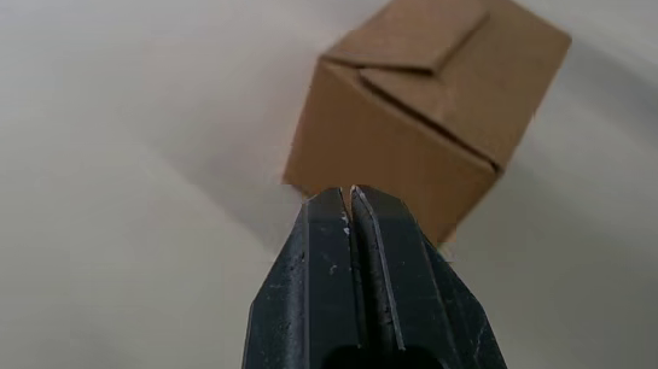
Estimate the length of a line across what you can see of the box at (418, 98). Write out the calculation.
Actual size: about 6.5 cm
Edges: (329, 51), (513, 149)
Size in the image = sqrt((513 - 329)^2 + (149 - 51)^2) = 208 px
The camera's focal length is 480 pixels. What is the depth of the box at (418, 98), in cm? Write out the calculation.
Depth = focal length * actual size / size in the image = 480 * 6.5 / 208 = 15.0 cm
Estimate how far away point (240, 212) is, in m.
0.18
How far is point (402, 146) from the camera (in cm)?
15.3
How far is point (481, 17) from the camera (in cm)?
19.2
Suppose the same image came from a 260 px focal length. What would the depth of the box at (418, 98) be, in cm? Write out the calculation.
Depth = focal length * actual size / size in the image = 260 * 6.5 / 208 = 8.1 cm
